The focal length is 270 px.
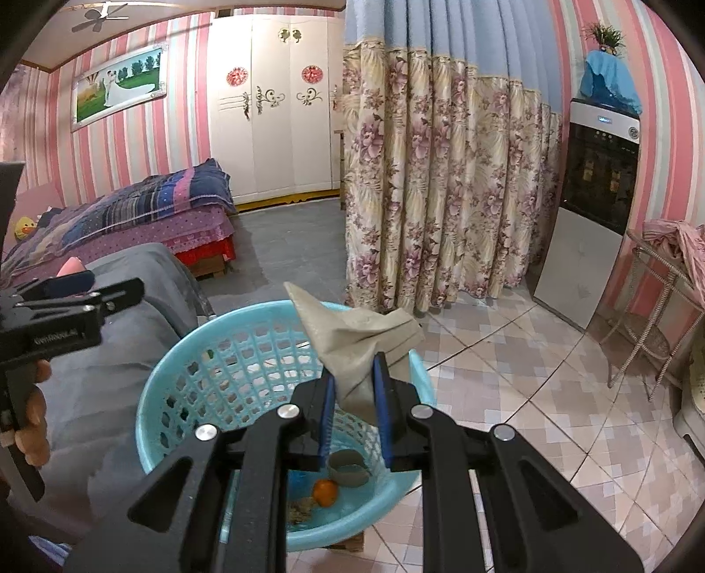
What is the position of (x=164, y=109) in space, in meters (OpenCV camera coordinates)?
(-2.096, -1.999, 1.949)

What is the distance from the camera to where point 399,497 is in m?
0.12

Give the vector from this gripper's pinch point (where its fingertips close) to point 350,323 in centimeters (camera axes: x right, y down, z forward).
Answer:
(-0.2, -2.1, -0.9)

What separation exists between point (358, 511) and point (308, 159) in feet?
9.37

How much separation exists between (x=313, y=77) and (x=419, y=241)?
2.42m

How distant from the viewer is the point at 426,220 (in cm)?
83.0

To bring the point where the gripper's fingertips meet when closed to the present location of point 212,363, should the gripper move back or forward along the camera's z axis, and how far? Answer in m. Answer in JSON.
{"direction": "forward", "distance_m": 0.134}

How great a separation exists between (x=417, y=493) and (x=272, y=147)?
9.056 ft

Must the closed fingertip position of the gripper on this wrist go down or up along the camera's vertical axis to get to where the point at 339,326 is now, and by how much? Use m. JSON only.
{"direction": "up", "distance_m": 0.021}

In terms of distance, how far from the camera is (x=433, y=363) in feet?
2.83

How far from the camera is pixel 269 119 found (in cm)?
215.0

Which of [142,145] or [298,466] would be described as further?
[142,145]

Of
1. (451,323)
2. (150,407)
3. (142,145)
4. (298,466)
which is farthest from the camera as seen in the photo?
(142,145)

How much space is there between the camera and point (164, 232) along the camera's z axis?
3.473ft

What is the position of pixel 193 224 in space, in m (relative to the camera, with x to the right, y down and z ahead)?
(-0.765, -0.313, 1.117)

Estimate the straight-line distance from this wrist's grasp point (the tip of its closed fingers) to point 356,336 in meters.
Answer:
0.02

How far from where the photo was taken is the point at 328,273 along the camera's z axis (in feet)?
4.62

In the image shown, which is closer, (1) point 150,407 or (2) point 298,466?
(2) point 298,466

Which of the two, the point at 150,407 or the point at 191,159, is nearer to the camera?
the point at 150,407

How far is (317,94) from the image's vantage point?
2.21 meters

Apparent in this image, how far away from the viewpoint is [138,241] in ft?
3.30

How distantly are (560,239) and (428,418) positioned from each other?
1281 millimetres

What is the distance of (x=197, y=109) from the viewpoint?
7.099ft

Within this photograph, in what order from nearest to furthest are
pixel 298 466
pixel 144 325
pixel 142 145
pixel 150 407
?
pixel 298 466, pixel 150 407, pixel 144 325, pixel 142 145

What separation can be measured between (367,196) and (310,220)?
152.6cm

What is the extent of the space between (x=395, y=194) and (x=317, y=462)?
0.76m

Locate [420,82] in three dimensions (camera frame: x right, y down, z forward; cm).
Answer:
(18.4, -56.9, 57.0)
